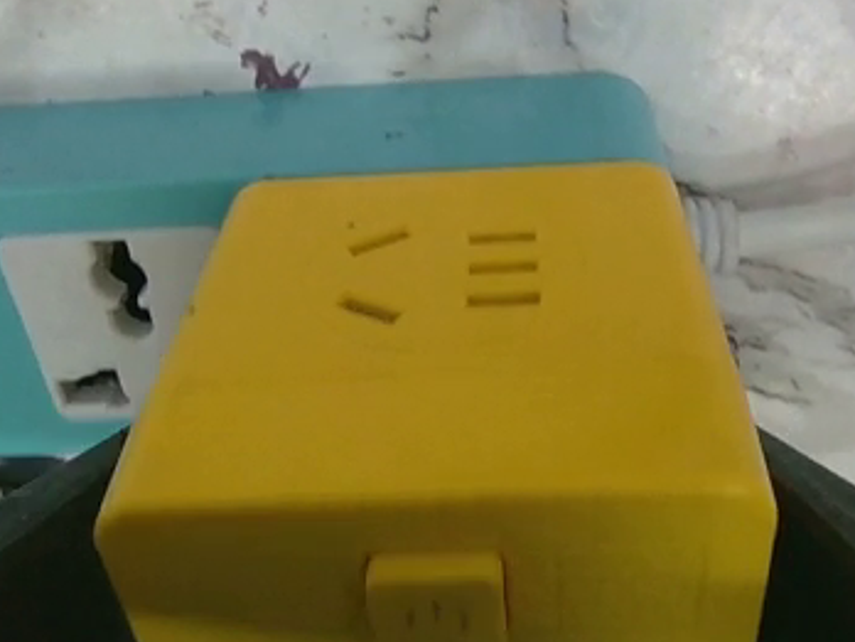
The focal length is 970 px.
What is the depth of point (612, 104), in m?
0.143
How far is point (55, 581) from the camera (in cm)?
10.7
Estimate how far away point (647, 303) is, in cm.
10.1
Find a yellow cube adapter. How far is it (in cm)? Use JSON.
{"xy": [438, 522], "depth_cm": 8.2}
